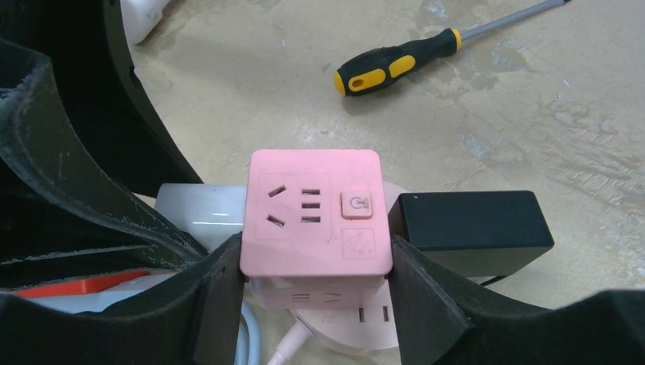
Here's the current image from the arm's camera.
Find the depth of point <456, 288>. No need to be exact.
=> 0.09m
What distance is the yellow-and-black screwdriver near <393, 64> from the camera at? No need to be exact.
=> 0.26m
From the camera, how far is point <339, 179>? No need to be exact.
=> 0.15m
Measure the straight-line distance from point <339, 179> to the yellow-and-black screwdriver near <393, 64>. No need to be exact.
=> 0.15m
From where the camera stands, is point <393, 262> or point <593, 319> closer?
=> point <593, 319>
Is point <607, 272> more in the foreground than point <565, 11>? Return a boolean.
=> true
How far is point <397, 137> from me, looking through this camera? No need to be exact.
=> 0.27m
